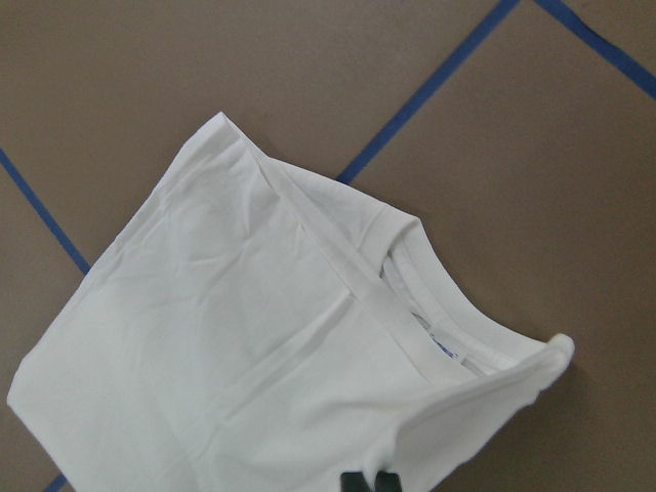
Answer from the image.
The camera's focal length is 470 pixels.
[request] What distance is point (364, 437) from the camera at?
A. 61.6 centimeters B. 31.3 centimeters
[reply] B.
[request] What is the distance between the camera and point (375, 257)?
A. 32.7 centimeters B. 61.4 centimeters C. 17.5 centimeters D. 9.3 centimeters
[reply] A.
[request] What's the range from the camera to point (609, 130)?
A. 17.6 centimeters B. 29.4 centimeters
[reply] B.
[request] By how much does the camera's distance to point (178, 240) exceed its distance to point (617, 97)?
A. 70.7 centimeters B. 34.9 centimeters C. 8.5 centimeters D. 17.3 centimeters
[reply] C.
